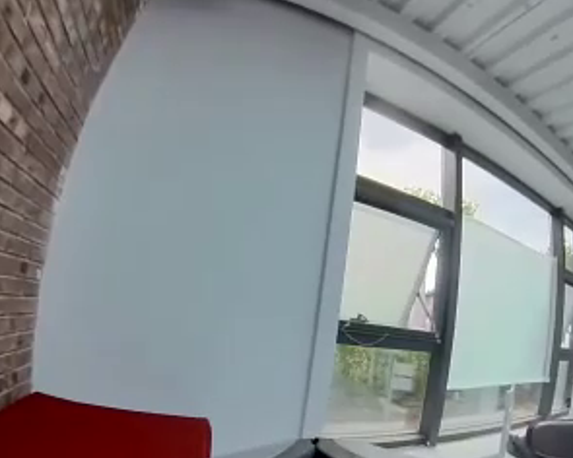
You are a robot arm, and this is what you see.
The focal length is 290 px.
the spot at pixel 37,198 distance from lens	31.4 inches
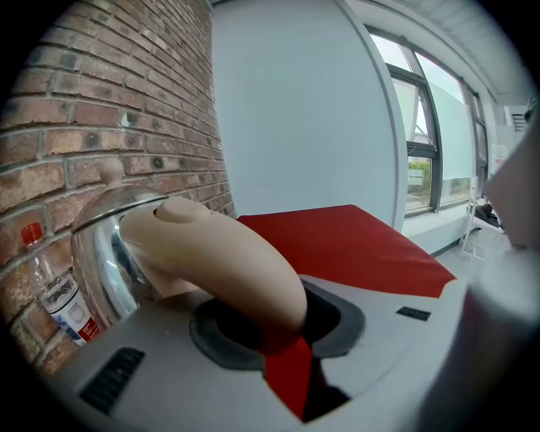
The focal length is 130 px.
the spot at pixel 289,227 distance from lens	17.8 inches
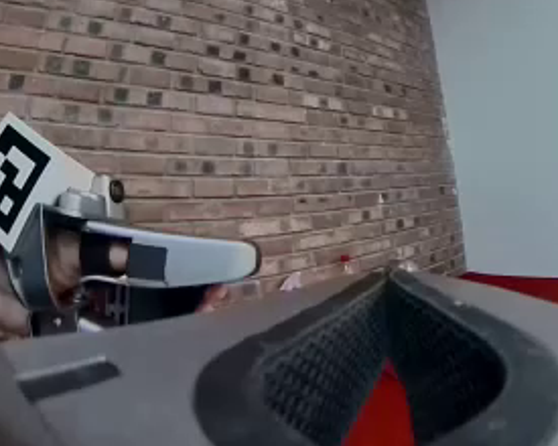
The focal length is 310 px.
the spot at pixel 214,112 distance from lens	34.0 inches
